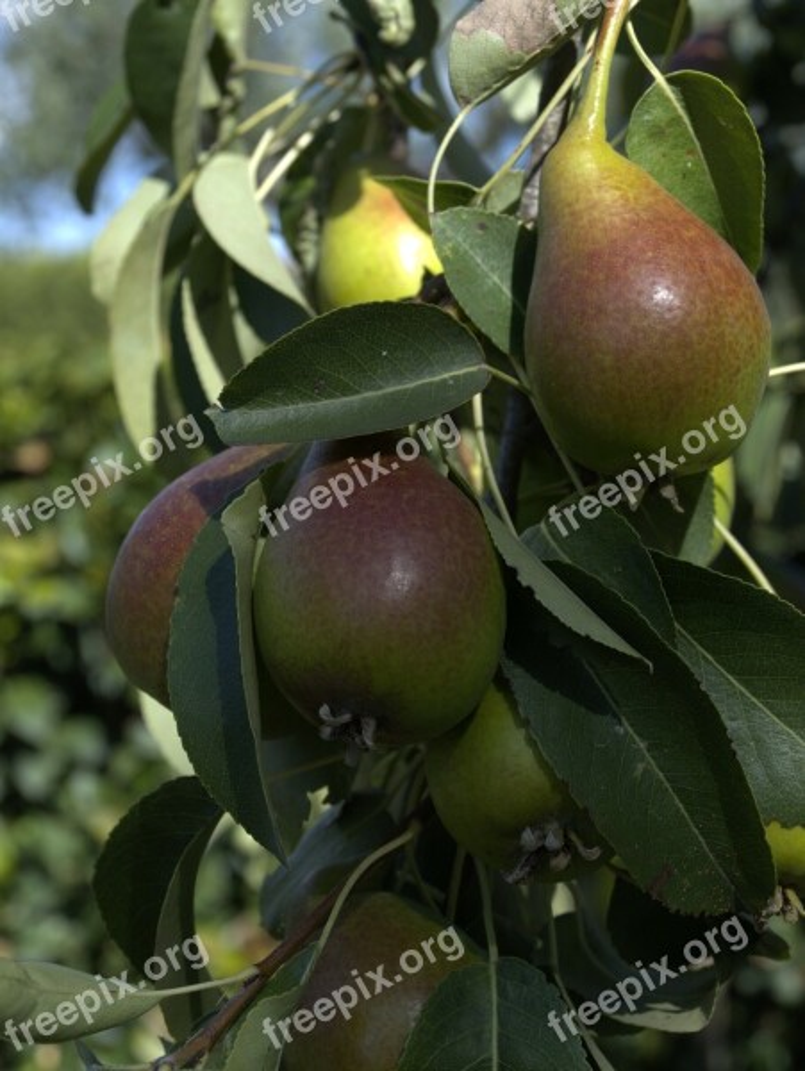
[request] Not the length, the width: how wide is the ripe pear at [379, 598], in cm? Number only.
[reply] 5.9
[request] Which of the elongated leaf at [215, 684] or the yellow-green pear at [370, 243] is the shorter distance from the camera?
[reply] elongated leaf
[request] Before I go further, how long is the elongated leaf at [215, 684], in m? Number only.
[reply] 0.080
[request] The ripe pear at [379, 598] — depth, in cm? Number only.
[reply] 48.7
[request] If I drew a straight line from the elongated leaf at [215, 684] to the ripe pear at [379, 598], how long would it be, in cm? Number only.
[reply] 4.7
